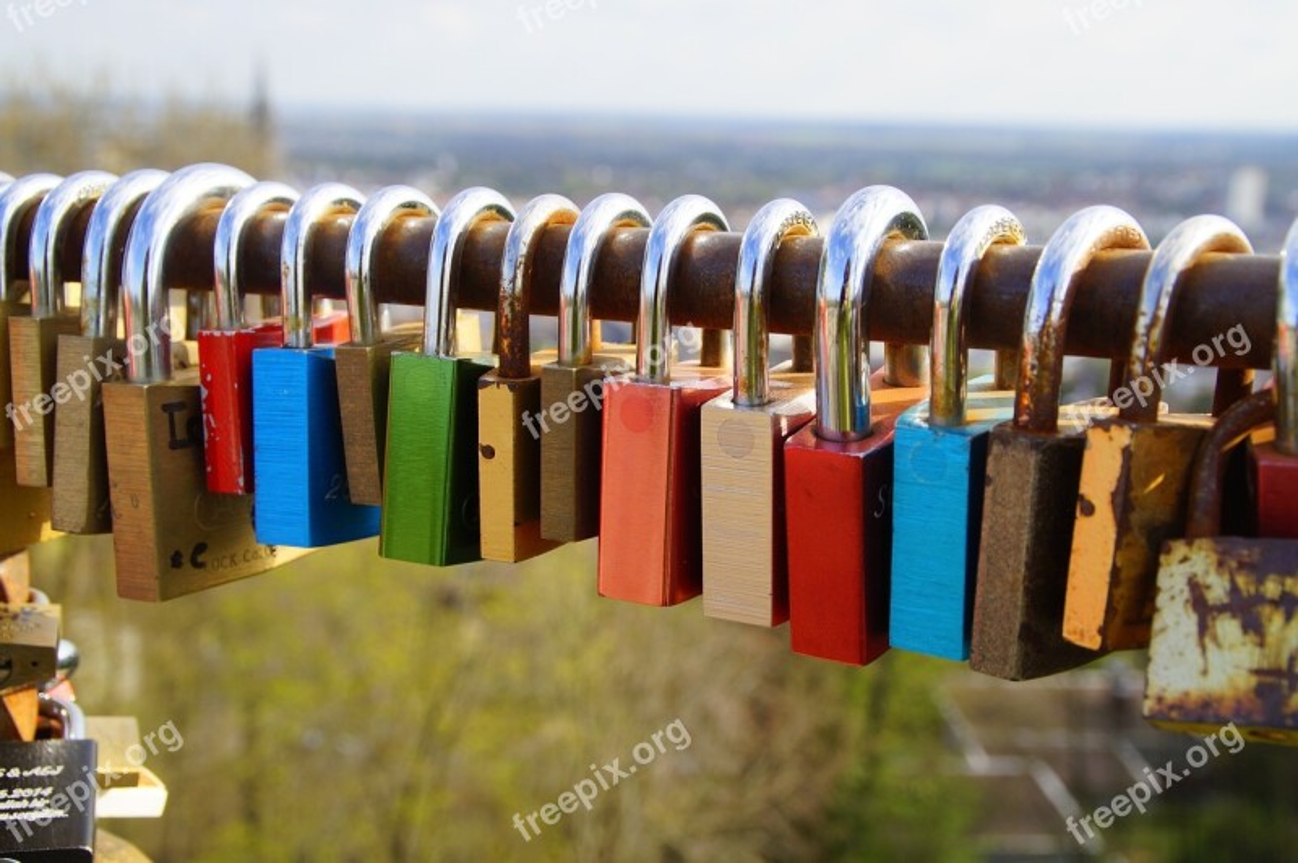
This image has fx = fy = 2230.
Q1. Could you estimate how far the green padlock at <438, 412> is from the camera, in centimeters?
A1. It's 40.4 centimeters away.

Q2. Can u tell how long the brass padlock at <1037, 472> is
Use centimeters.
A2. I make the brass padlock at <1037, 472> about 7.3 centimeters.

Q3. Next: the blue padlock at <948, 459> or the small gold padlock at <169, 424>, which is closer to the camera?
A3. The blue padlock.

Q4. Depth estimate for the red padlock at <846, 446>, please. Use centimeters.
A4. It's 36.8 centimeters away.

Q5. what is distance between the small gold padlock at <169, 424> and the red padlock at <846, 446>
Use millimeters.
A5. Looks like 141 millimeters.

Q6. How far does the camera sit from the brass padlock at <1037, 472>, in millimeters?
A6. Estimated at 346 millimeters.

